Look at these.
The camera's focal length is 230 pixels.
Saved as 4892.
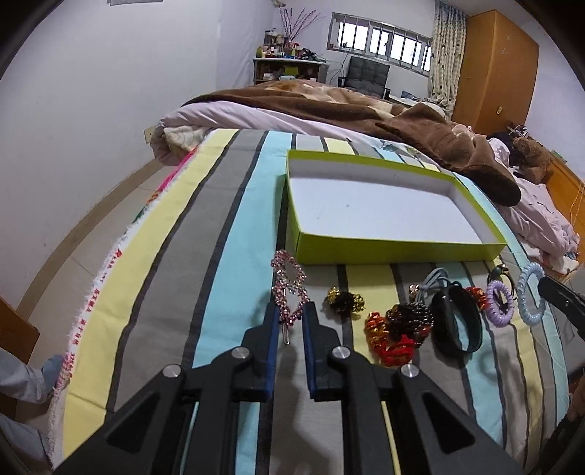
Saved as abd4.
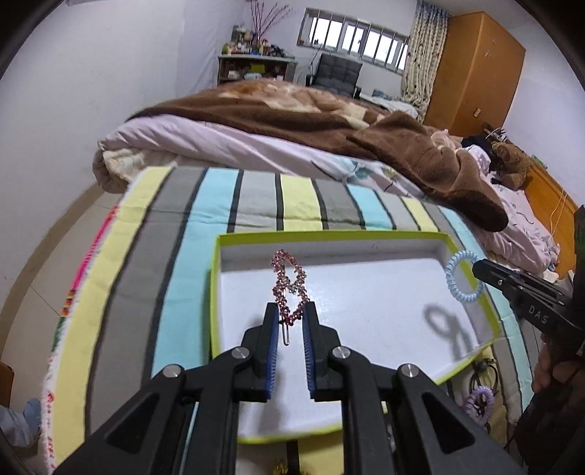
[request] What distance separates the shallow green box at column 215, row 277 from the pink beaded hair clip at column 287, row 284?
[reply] Approx. 0.054 metres.
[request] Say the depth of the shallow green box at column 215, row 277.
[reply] Approx. 0.157 metres.
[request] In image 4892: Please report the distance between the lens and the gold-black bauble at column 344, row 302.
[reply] Approx. 0.149 metres.
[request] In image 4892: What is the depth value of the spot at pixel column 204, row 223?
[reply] Approx. 0.201 metres.
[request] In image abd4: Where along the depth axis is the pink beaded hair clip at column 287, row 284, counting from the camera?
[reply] Approx. 0.143 metres.
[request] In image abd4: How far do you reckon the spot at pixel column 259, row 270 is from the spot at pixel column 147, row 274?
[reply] Approx. 0.104 metres.
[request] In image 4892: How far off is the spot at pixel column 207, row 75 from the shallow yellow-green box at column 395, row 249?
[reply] Approx. 1.873 metres.
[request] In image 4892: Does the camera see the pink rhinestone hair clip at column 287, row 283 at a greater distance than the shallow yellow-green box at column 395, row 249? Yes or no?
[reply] No.
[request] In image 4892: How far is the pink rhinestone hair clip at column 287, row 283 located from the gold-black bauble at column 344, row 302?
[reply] Approx. 0.043 metres.
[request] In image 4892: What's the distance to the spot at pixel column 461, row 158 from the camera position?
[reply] Approx. 0.488 metres.
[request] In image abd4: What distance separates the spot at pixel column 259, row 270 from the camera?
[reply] Approx. 0.196 metres.
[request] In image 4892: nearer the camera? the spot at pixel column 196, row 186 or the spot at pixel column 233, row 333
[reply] The spot at pixel column 233, row 333.
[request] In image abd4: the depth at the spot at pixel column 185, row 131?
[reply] Approx. 0.417 metres.
